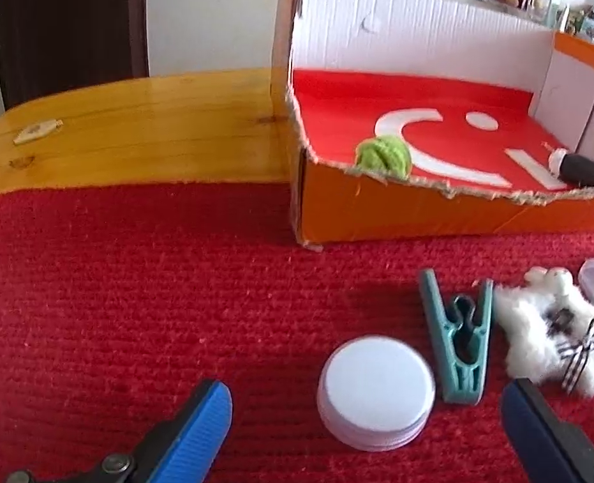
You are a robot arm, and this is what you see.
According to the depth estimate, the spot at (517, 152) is twenty-eight centimetres from the camera.
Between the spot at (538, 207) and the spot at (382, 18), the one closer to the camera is the spot at (538, 207).
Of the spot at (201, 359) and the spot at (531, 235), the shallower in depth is the spot at (201, 359).
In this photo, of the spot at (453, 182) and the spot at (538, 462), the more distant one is the spot at (453, 182).
